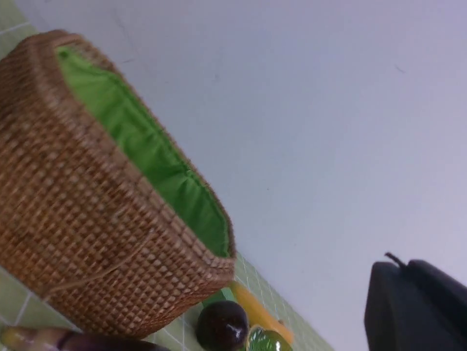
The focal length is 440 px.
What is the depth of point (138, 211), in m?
0.327
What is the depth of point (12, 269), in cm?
34.3
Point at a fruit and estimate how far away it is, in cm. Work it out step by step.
Position in the image: (221, 330)
Edges: (196, 325), (248, 325)
Apparent size = 248 - 196 = 52 px
Real size ~ 6.3 cm
Depth = focal length * real size / apparent size = 440 * 6.3 / 52 = 53.3 cm
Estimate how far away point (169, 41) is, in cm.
70.1
